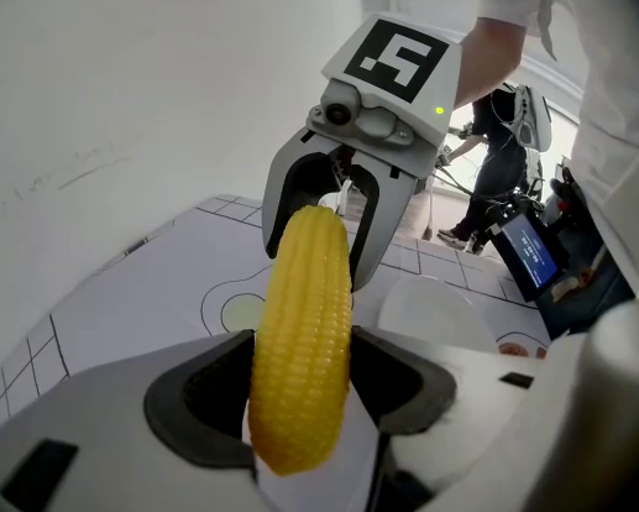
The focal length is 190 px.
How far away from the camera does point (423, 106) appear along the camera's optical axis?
0.088 metres

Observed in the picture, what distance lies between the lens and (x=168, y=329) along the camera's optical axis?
13.9 cm

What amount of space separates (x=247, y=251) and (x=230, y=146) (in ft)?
0.912

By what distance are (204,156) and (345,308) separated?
374 mm

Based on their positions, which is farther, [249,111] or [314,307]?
[249,111]

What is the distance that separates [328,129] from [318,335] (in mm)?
139

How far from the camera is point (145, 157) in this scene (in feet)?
0.601

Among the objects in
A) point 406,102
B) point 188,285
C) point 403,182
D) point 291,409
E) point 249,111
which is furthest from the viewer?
point 249,111

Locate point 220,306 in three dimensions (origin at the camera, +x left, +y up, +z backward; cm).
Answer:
(9.9, -5.3, -17.1)

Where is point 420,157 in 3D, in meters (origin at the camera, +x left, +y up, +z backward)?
(-0.073, 0.067, -0.114)

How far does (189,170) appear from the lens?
0.270 meters

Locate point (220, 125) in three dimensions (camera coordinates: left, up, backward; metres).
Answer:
(0.196, 0.266, -0.294)

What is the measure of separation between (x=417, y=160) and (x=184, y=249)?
0.285 metres

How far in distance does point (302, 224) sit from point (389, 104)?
0.318 feet

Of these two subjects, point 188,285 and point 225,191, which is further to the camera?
point 225,191

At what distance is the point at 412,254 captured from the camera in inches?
10.66

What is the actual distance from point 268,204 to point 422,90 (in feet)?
0.456

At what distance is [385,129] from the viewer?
0.354 ft

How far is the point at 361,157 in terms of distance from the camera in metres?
0.127

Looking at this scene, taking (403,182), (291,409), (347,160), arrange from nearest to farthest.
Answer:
1. (291,409)
2. (403,182)
3. (347,160)

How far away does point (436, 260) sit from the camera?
0.873 feet

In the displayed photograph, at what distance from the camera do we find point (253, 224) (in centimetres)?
28.6

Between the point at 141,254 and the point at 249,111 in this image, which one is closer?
the point at 141,254
